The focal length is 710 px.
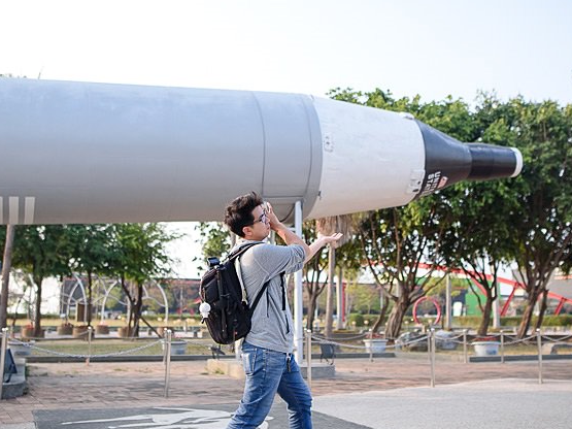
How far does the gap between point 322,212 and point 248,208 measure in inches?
287

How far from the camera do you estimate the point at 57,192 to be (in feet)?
33.3

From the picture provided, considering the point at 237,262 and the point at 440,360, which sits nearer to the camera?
the point at 237,262

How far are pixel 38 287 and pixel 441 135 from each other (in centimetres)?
2492

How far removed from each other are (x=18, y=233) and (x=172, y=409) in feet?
74.4

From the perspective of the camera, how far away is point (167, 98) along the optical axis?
10447 millimetres

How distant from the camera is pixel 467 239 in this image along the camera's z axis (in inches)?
1189

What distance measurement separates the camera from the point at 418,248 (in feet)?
102

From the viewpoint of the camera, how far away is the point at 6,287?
2513 cm

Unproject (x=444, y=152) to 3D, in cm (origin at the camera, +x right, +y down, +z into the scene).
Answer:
(270, -106, 1204)

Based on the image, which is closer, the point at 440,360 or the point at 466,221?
the point at 440,360

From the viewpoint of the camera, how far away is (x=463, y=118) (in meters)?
27.0

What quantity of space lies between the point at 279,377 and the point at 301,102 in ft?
24.7

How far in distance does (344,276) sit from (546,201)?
16.6m

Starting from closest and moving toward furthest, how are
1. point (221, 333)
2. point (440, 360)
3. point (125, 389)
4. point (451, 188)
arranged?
point (221, 333)
point (125, 389)
point (440, 360)
point (451, 188)

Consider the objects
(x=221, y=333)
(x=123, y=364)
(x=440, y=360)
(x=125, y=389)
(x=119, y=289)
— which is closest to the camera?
(x=221, y=333)

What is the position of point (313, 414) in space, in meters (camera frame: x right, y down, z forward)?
(0.29, 2.08, 7.51)

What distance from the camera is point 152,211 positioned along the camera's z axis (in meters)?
11.0

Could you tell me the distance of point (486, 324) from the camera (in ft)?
114

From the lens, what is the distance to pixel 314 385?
11917mm

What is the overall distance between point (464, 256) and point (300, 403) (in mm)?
27778

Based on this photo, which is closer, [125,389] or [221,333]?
[221,333]

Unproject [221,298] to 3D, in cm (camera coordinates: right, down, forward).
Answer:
(-37, 48, 411)
